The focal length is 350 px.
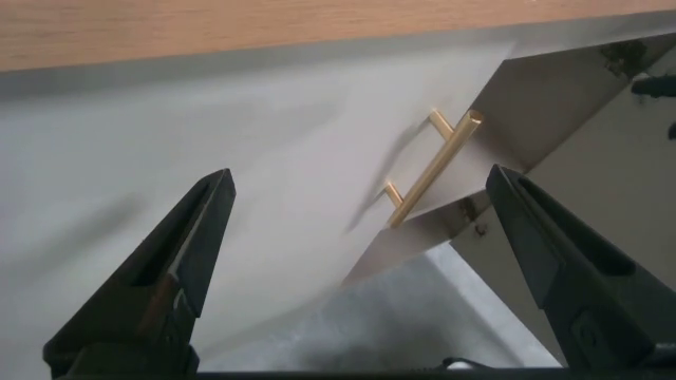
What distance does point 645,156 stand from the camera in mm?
524

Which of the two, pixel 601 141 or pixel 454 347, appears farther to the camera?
pixel 454 347

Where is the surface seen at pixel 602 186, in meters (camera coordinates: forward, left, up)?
(0.585, -0.452, 0.015)

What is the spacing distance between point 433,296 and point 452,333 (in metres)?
0.104

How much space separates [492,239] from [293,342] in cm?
51.6

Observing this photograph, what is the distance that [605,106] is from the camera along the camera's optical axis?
53.8 cm

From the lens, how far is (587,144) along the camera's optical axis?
22.72 inches

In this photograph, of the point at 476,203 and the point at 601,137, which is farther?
the point at 476,203

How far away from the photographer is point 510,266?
2.616 feet

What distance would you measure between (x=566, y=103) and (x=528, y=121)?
7.0 centimetres

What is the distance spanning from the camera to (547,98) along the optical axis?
0.604 m

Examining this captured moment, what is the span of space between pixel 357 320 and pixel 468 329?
0.315 metres

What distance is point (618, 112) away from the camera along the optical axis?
52.7 cm

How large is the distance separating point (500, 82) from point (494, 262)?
41.3cm

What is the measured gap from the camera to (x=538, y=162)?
0.655 meters

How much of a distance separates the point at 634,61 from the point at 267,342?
825 mm

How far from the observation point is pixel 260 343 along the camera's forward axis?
0.756 meters

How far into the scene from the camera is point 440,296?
960 millimetres

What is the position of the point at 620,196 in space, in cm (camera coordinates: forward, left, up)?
(57.0, -47.1, -0.3)

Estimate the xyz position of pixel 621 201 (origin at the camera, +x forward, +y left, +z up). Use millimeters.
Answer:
(570, -473, -10)
